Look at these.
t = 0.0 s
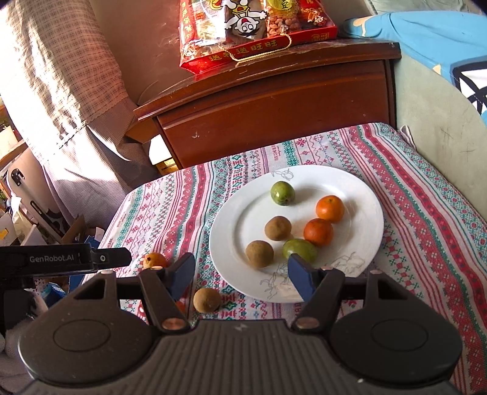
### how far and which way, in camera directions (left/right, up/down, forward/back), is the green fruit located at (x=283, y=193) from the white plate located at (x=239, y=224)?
right 2.1 inches, up 1.5 inches, back 0.7 inches

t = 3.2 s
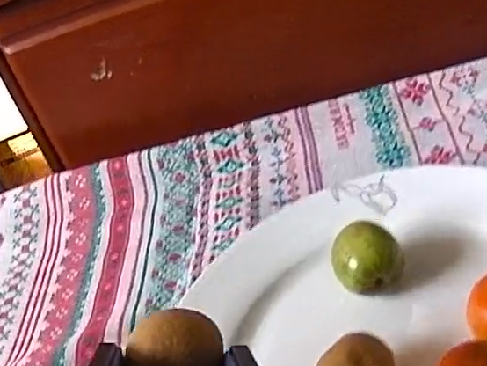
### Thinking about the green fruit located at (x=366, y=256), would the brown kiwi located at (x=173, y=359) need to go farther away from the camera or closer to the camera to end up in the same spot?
farther

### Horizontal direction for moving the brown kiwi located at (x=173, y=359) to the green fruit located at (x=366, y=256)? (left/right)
right

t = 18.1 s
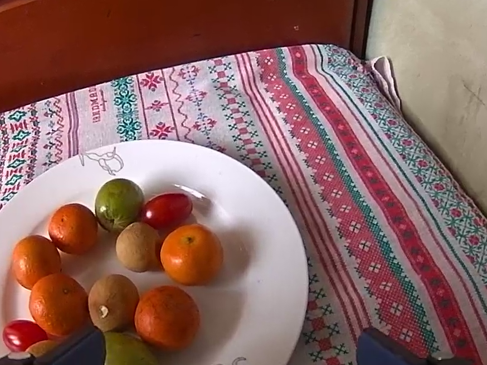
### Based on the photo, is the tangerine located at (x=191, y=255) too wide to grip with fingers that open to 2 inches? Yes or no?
no

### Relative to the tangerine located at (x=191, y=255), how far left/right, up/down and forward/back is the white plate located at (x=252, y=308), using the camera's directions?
right 1.2 inches, down 1.1 inches, forward 0.0 inches

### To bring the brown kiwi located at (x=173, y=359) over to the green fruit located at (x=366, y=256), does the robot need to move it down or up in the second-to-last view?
up

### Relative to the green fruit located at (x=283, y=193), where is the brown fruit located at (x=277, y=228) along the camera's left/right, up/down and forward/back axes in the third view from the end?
left 0.5 inches, down 1.5 inches, back 1.4 inches

